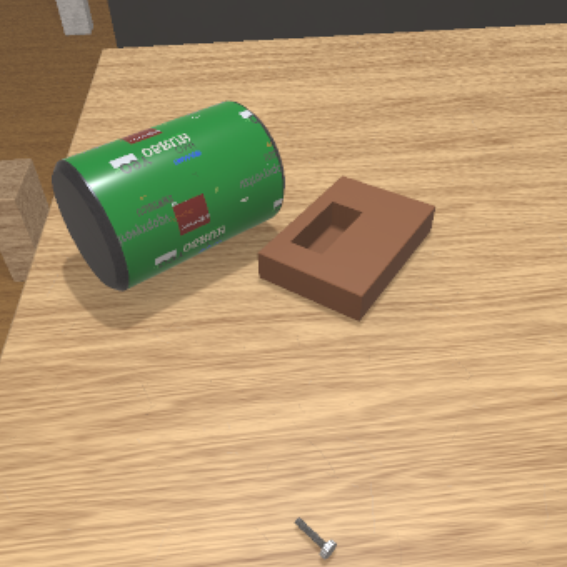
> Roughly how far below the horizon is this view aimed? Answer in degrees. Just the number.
42
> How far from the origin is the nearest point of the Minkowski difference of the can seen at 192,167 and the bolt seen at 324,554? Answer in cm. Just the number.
14
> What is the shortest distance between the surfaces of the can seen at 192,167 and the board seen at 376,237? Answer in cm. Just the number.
1
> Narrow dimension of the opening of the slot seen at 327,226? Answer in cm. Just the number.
2
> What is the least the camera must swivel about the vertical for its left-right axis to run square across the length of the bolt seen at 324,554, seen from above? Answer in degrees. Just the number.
45
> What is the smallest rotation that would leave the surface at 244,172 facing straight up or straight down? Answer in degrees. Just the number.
62
